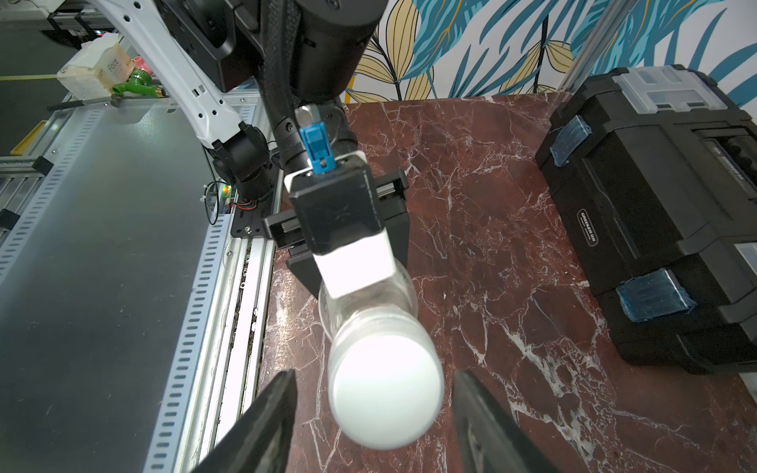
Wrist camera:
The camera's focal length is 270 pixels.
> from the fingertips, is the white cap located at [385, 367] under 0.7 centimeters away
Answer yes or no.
no
